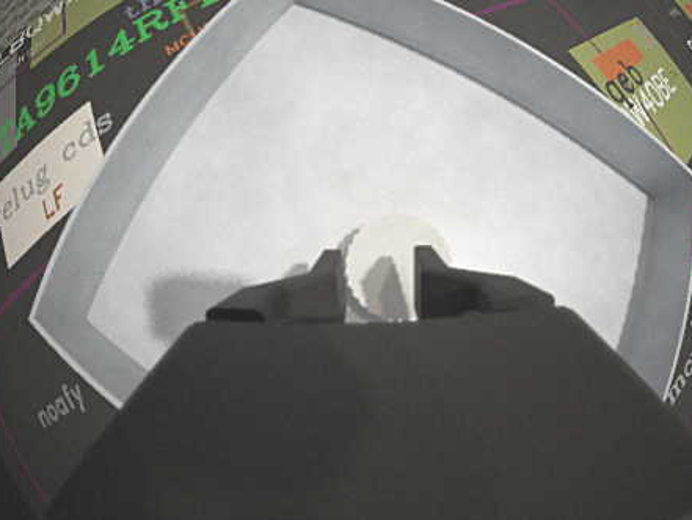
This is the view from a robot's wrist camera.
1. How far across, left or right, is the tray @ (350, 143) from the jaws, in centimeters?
Left 1.3 centimeters.
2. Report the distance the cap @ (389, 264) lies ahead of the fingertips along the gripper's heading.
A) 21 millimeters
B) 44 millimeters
A)
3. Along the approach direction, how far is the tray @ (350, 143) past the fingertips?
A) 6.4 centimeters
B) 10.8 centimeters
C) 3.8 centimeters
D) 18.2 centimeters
A)
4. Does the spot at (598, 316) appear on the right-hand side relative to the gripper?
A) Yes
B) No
A)
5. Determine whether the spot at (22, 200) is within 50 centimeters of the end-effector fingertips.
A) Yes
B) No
A)
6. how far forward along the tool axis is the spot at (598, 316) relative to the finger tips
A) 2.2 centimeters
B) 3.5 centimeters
B)
